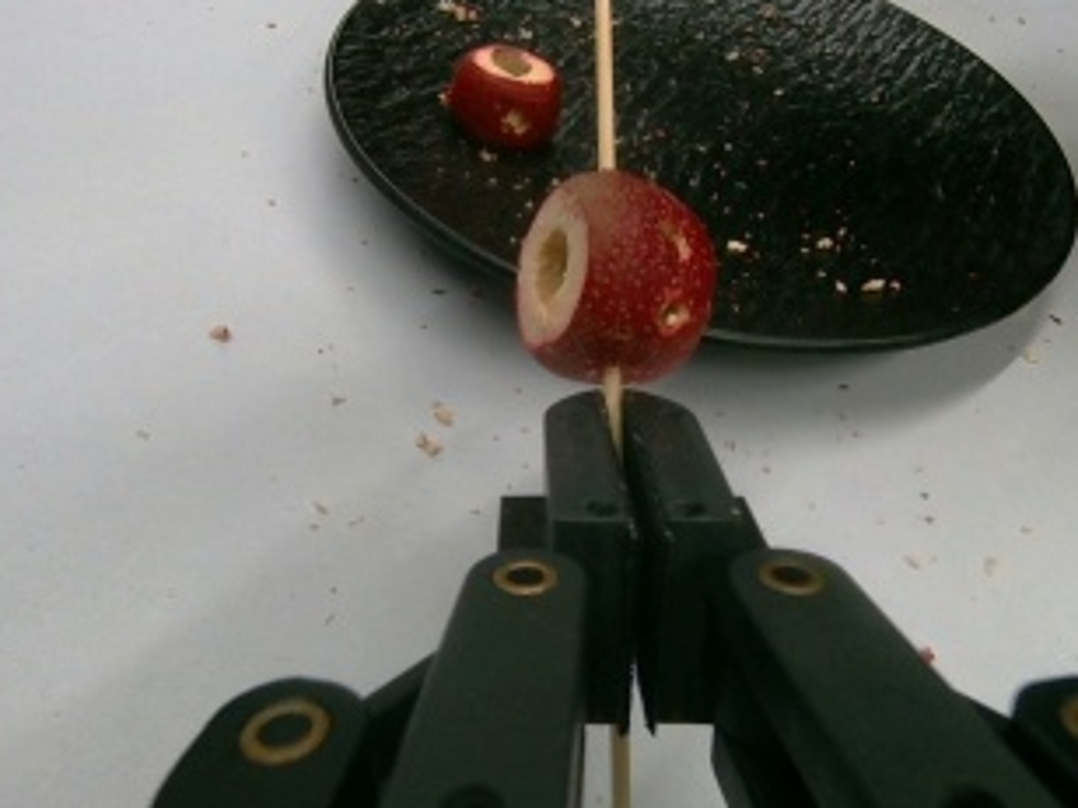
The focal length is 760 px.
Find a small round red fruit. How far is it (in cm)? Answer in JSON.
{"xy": [614, 285], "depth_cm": 8.4}
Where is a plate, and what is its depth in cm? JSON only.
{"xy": [862, 159], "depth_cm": 22.5}
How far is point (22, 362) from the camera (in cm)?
15.7
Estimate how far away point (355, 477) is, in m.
0.15
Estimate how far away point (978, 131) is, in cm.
22.7
